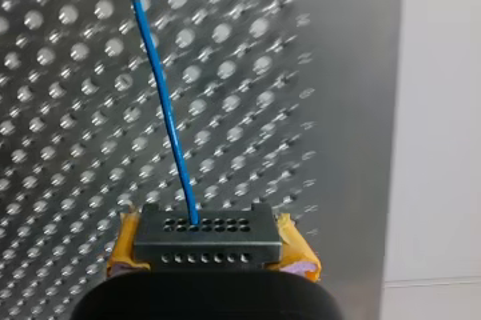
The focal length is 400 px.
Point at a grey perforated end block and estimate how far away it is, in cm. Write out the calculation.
Location: (234, 239)
Edges: (136, 236), (278, 236)
Span in pixels = 278 - 136 = 142 px
Actual span: about 4.0 cm
Distance = focal length * actual span / span in pixels = 400 * 4.0 / 142 = 11.3 cm
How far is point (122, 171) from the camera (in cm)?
26.2
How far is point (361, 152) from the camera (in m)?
0.24
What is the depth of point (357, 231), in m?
0.27
